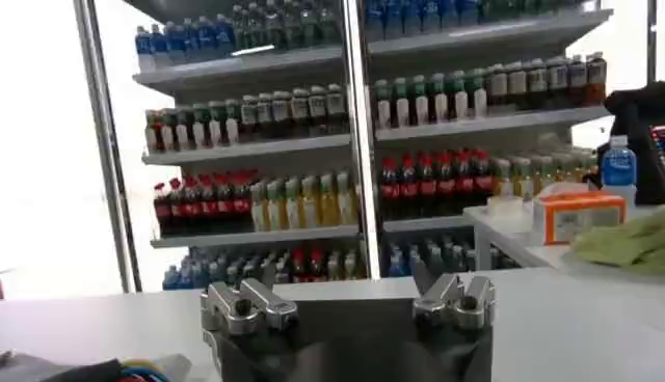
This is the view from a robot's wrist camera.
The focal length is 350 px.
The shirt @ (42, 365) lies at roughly 0.41 meters from the camera.
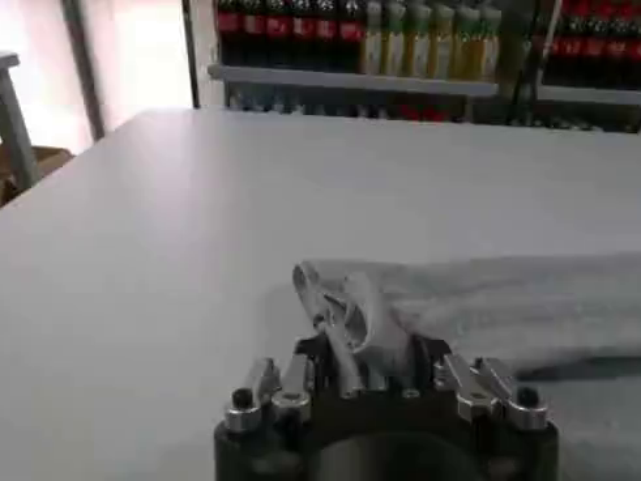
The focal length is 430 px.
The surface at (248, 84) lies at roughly 1.57 meters from the camera.
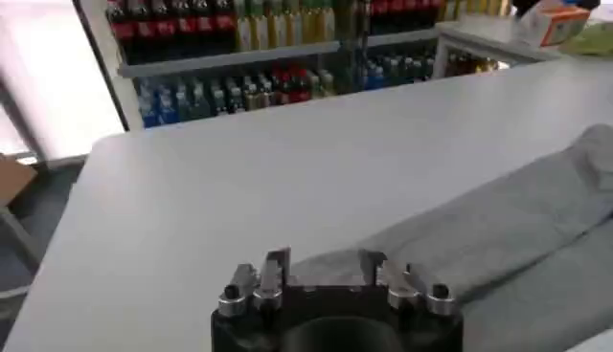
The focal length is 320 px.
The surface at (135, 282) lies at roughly 0.31 meters from the camera.
